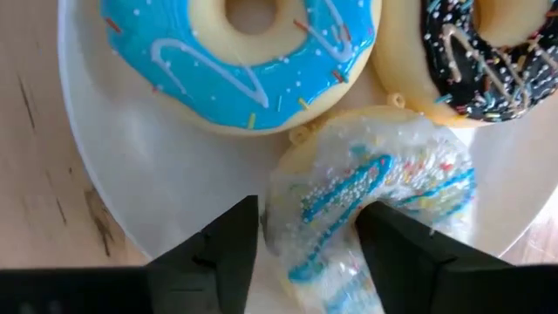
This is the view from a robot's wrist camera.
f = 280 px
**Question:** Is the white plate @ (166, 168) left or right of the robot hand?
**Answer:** Left.

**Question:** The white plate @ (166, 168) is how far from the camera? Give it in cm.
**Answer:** 11 cm.

